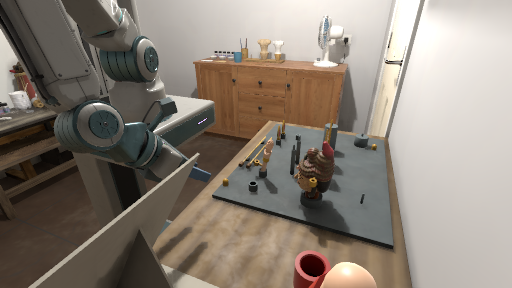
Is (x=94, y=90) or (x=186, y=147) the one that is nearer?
(x=94, y=90)

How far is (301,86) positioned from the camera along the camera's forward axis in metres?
2.13

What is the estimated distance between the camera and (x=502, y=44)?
0.29 metres

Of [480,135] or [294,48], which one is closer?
[480,135]

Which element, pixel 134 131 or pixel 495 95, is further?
pixel 134 131

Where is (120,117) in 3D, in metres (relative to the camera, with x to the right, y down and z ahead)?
(-0.201, -0.039, 0.370)

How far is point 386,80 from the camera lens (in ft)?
4.61

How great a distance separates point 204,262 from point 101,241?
305 millimetres

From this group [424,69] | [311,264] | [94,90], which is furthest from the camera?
[424,69]

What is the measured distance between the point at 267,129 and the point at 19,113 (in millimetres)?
1781

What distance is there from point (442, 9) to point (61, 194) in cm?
238.2

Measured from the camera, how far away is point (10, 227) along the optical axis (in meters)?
1.57

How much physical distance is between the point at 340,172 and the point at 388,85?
80.1cm

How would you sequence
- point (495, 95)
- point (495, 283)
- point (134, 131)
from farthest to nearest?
point (134, 131), point (495, 95), point (495, 283)

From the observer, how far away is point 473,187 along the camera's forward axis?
11.91 inches

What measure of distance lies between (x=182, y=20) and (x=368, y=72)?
2.00m

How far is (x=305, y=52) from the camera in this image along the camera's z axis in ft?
7.80

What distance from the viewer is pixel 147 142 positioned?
15.90 inches

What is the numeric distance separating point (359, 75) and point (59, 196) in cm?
264.8

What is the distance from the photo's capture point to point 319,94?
209.7 cm

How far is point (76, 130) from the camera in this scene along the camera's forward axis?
32.3cm

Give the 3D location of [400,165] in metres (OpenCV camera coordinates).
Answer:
(0.405, 0.060, 0.697)

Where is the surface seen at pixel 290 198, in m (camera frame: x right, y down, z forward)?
(0.086, 0.136, 0.624)
